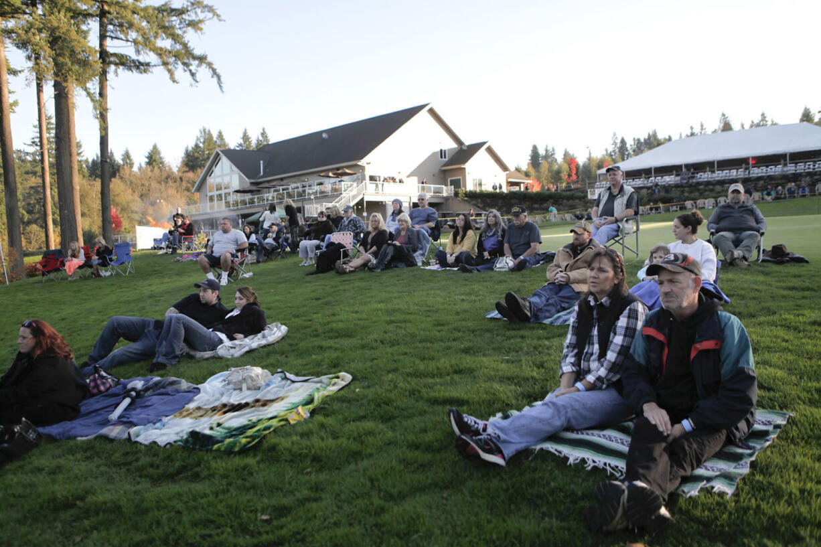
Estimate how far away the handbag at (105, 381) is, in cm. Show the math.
Endpoints: (93, 367), (118, 383)
Physical span ~ 28.0 cm
Apparent span = sqrt((118 - 93)**2 + (383 - 367)**2) = 30 px
Focal length ~ 510 px
Depth = focal length * physical span / apparent span = 510 * 28.0 / 30 = 476.0 cm
